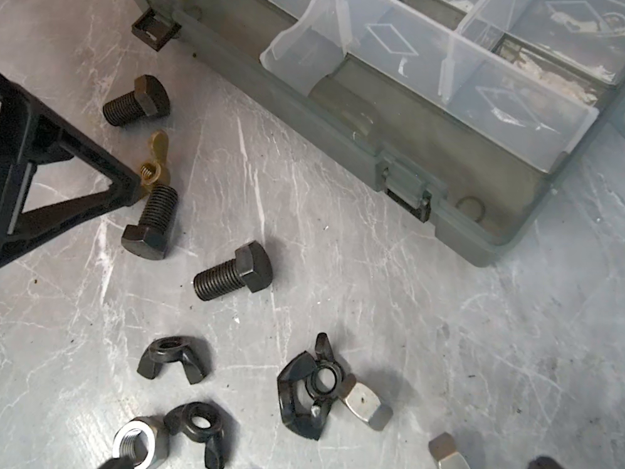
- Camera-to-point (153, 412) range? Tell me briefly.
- 23.0 cm.
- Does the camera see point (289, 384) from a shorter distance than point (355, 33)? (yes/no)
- yes
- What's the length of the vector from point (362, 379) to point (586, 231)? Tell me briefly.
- Approximately 13.6 cm.
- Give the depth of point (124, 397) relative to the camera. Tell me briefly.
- Point (124, 397) sits about 23.6 cm away.
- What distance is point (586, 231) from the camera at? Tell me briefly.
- It's 21.4 cm away.
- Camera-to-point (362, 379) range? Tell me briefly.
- The camera is 21.3 cm from point (362, 379).
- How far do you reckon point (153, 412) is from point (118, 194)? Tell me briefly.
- Just about 11.0 cm.
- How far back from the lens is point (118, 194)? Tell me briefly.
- Roughly 22.1 cm from the viewpoint.
